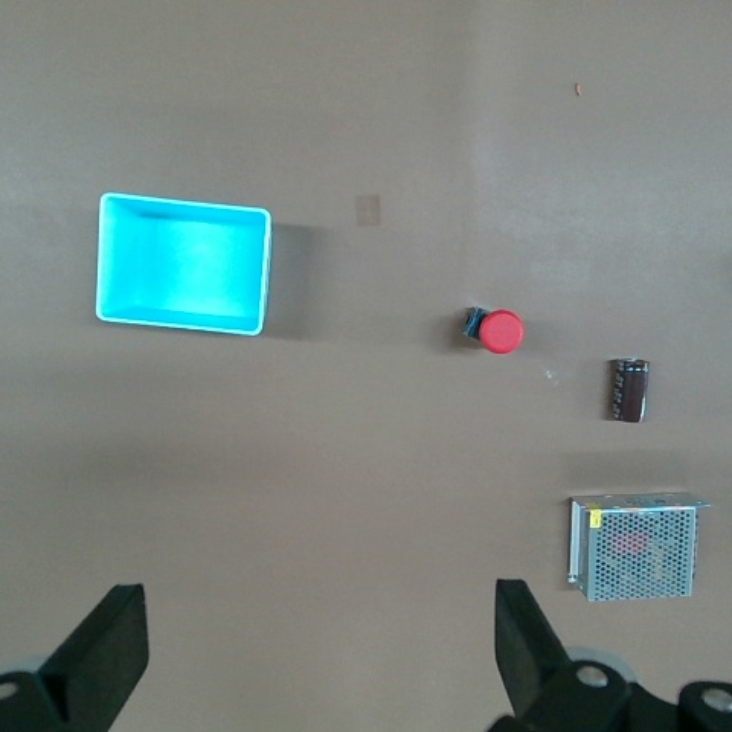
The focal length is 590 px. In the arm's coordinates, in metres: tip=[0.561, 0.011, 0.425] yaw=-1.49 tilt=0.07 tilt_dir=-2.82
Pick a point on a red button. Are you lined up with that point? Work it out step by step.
Red button: pixel (500, 328)
Going straight down, the gripper lands at: (344, 366)
Gap right in the picture ≈ 0.138 m
Gap up in the picture ≈ 0.041 m
Picture right, in the arm's axes = (cos(yaw), sin(yaw)) = (cos(-1.49), sin(-1.49)) = (0.081, -0.997)
Picture up, in the arm's axes = (-sin(yaw), cos(yaw)) = (0.997, 0.081)
Move = gap right * picture right + gap up * picture up = 0.138 * (0.081, -0.997) + 0.041 * (0.997, 0.081) = (0.052, -0.134) m
Target = tip + move = (0.561, 0.011) + (0.052, -0.134) = (0.613, -0.123) m
Length of the move = sqrt(0.052^2 + (-0.134)^2) = 0.144 m
Lined up (within 0.02 m)? 0.144 >= 0.02, so no
